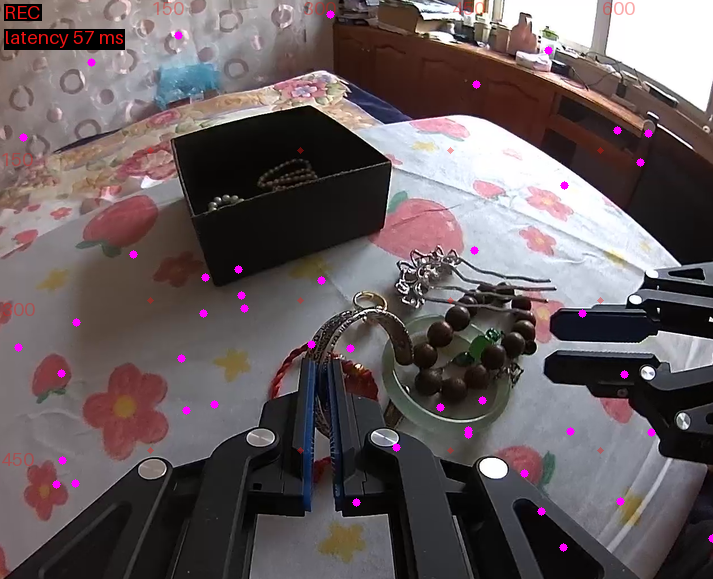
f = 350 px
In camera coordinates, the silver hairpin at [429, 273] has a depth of 222 millimetres.
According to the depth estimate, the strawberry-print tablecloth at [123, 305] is 191 millimetres from the camera.
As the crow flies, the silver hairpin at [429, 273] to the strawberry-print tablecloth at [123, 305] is 202 millimetres.
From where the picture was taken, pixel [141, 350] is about 172 millimetres away.
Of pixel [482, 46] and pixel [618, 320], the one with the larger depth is pixel [482, 46].
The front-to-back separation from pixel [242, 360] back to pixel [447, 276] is 51 millimetres.
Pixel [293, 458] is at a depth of 76 millimetres.
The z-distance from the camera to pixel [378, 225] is 245 millimetres.
